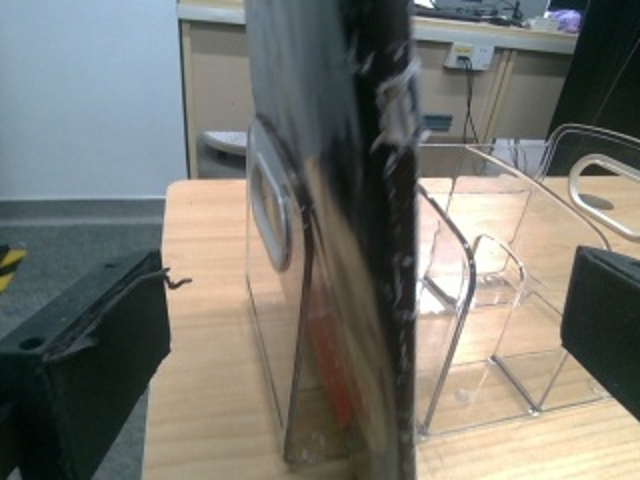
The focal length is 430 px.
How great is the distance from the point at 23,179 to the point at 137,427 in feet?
3.304

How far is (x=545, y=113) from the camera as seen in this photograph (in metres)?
1.795

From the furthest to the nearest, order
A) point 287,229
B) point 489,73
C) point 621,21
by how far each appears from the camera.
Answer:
point 489,73 → point 621,21 → point 287,229

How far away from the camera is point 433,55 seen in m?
1.536

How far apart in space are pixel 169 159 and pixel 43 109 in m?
0.396

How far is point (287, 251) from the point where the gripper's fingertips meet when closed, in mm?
81

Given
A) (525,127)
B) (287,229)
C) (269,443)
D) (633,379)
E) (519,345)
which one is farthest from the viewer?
(525,127)

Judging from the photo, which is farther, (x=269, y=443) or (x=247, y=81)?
(x=247, y=81)

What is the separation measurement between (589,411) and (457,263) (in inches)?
6.33

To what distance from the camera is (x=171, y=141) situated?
1.462 metres

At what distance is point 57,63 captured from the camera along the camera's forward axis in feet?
4.153

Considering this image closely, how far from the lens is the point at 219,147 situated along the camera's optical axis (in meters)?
2.019

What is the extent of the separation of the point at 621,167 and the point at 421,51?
139.1 cm

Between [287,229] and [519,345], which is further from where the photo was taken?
[519,345]

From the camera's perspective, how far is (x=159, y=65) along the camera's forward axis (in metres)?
1.333

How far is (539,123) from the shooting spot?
1816mm

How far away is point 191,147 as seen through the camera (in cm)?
148.7

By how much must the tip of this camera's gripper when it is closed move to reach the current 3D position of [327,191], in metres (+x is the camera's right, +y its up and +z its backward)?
(-0.008, 0.020, -0.009)

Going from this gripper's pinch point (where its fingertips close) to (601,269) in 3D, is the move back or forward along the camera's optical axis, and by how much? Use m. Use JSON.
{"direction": "back", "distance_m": 0.032}

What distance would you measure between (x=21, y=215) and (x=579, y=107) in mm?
1959

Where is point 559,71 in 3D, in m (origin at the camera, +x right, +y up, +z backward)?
(0.945, 0.669, -1.707)

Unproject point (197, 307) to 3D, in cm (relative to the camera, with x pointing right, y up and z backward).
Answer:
(-9.2, -5.0, -32.2)

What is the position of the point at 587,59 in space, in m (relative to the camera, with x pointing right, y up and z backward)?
(0.907, 0.616, -1.466)

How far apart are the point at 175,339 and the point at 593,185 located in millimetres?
311

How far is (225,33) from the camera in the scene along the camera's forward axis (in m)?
1.340

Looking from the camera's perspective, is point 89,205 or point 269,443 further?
point 89,205

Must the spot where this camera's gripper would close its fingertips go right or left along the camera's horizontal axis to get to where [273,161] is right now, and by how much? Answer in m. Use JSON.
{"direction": "left", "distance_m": 0.031}
